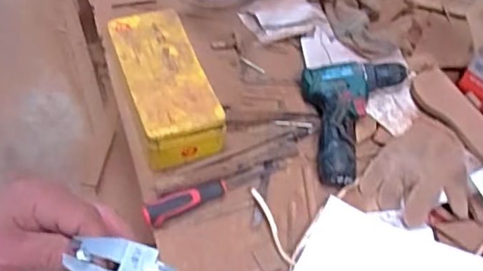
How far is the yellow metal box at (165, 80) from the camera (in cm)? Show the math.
Edge pixels: (147, 10), (195, 163)
True size parallel to the image plane ≈ 23.5 cm
Size in the image = sqrt((195 - 147)^2 + (163 - 10)^2) = 160 px
Focal length ≈ 530 px
Depth = focal length * true size / size in the image = 530 * 23.5 / 160 = 77.8 cm
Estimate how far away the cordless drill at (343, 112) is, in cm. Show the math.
Edge pixels: (346, 62), (346, 186)
True size parallel to the image plane ≈ 18.2 cm
Size in the image = 186 - 62 = 124 px
Depth = focal length * true size / size in the image = 530 * 18.2 / 124 = 77.8 cm
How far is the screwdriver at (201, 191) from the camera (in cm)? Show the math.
Edge pixels: (146, 222), (273, 159)
True size parallel to the image plane ≈ 19.1 cm
Size in the image = sqrt((273 - 146)^2 + (222 - 159)^2) = 142 px
Depth = focal length * true size / size in the image = 530 * 19.1 / 142 = 71.3 cm
